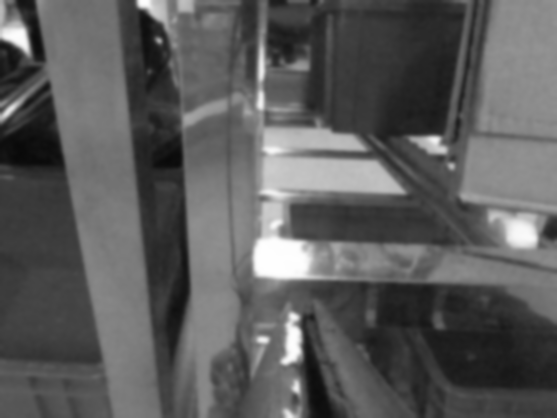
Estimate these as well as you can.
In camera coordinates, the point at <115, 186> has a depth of 0.273m.
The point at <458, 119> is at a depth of 0.377m.
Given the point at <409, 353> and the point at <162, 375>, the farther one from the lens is the point at <409, 353>.
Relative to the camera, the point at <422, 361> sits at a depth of 0.600m.
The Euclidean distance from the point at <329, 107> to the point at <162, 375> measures 0.493m.
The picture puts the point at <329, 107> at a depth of 0.747m.
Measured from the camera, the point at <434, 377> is 0.564m away.
